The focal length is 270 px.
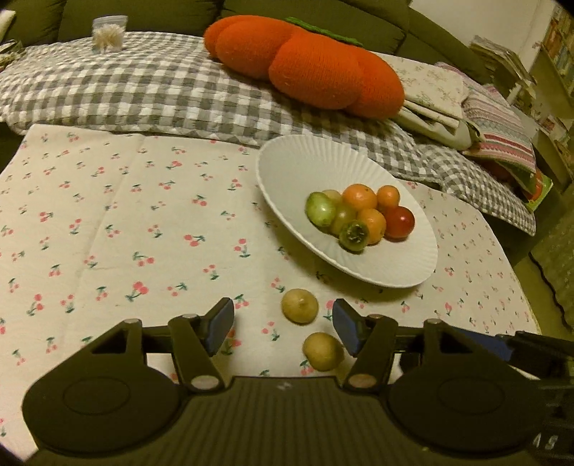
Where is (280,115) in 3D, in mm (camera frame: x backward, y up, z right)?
(-324, 164, -4)

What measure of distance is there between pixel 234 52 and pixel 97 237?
0.283 m

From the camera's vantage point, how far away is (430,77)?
51.5 centimetres

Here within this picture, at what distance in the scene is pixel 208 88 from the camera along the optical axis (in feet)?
0.967

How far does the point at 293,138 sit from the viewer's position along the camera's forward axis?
28.6 cm

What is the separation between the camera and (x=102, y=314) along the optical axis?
0.476 feet

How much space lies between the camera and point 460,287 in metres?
0.277

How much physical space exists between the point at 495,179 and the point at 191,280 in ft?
2.656

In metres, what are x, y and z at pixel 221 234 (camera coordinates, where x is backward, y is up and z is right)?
(-0.220, 0.005, -0.051)

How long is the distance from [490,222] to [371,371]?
0.657 m

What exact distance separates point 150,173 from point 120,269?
118 mm

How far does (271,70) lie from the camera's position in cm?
28.9

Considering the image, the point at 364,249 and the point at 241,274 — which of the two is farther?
the point at 364,249

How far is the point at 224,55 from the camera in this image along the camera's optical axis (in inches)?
11.76

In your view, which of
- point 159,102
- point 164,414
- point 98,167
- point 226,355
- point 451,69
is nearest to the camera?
point 164,414

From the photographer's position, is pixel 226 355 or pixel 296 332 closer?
pixel 226 355

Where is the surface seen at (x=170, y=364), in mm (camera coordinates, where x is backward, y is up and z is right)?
(-139, -75, -68)

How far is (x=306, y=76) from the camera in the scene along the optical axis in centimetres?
28.6

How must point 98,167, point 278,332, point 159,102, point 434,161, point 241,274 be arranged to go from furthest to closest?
1. point 434,161
2. point 159,102
3. point 98,167
4. point 241,274
5. point 278,332

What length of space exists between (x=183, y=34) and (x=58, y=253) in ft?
2.426

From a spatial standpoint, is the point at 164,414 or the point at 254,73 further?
the point at 254,73

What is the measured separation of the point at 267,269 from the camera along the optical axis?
21.0 cm

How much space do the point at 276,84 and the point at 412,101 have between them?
380 mm
